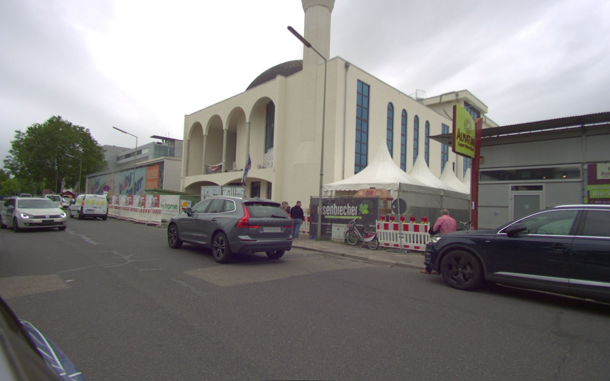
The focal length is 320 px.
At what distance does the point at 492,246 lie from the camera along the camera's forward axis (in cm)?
588

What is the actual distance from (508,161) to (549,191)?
6.31 ft

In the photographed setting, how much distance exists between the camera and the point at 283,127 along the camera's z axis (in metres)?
25.8

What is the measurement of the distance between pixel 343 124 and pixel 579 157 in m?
13.3

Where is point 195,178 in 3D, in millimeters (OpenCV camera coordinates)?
(-11840, -1240, 35850)

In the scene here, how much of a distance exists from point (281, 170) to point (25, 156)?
77344mm

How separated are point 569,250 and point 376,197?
10.3 metres

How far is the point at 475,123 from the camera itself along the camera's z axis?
12705 millimetres

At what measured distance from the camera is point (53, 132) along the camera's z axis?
3012 inches

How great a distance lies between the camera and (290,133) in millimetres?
25238

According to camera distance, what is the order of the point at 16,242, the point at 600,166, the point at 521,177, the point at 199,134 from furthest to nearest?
the point at 199,134
the point at 521,177
the point at 600,166
the point at 16,242

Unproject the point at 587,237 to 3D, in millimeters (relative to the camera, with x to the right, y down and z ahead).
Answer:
(4509, 732, 4977)

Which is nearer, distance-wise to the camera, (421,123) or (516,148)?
(516,148)

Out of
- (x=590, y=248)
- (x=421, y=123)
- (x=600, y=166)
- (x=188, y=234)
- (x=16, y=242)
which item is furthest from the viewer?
(x=421, y=123)

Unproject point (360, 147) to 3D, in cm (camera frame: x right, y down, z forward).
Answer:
(457, -312, 2405)

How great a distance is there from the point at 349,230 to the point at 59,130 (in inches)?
3622

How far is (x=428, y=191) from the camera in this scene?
18024mm

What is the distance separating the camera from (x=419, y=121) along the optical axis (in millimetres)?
30821

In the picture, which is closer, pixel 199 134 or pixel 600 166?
pixel 600 166

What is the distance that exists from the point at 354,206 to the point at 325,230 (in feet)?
5.92

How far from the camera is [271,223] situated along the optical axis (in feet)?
23.1

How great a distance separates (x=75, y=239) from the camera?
1105cm

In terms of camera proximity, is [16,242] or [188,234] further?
[16,242]
